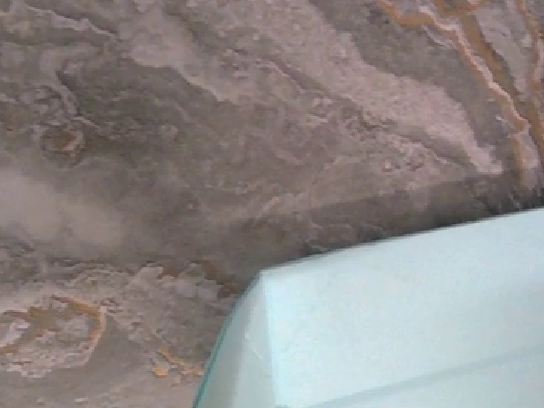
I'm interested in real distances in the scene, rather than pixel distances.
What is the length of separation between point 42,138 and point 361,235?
0.229 feet

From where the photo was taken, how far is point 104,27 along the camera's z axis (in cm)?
11.2

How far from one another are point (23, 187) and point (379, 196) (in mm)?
75

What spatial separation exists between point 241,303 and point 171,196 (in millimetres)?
28

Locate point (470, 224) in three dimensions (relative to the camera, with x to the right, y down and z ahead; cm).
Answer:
(4.6, 0.5, 13.6)

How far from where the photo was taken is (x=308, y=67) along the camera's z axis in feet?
0.402

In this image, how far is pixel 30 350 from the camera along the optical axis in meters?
0.118

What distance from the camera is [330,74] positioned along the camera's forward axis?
0.124 m

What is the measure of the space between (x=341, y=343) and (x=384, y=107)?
0.054m

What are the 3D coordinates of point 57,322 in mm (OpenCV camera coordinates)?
(-44, 24, 118)

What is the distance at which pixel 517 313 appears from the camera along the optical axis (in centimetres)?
14.3

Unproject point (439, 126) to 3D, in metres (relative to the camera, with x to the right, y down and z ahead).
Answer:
(0.038, -0.017, 0.132)

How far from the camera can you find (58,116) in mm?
112

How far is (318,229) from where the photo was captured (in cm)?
12.9

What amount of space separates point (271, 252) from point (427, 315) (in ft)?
0.136

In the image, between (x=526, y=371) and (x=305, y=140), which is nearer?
(x=305, y=140)

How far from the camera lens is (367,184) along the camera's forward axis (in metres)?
0.130

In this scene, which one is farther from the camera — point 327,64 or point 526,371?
point 526,371

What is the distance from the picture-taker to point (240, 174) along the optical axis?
0.123 metres

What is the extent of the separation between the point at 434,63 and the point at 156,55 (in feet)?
0.197
